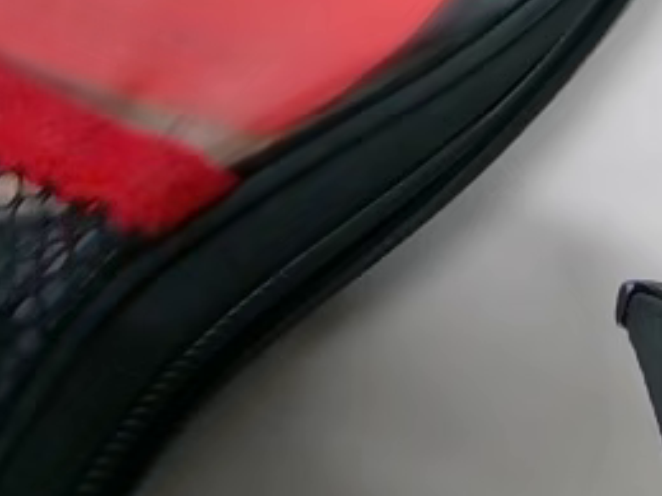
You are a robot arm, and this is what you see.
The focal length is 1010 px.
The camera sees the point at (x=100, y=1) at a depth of 128 millimetres.
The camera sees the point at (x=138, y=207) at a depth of 112 millimetres.
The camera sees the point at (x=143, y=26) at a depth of 127 millimetres.
